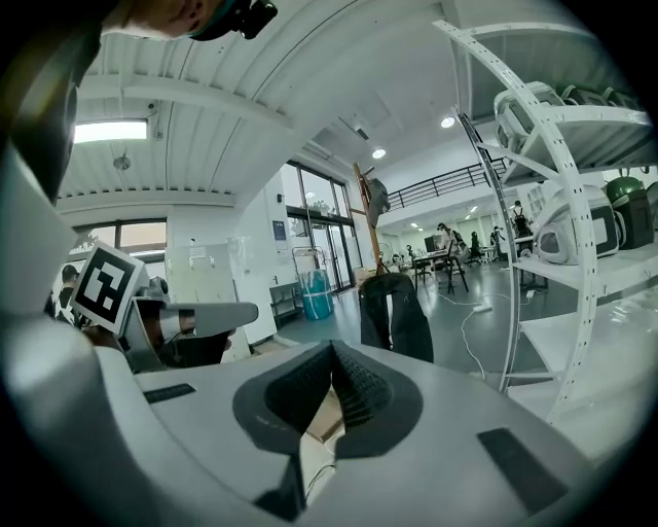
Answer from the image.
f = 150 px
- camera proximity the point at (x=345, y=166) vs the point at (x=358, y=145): The point at (x=358, y=145)
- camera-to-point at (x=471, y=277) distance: 2.91 m
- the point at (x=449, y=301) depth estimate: 2.10 m
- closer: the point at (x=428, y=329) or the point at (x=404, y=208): The point at (x=428, y=329)
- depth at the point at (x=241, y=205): 2.62 m
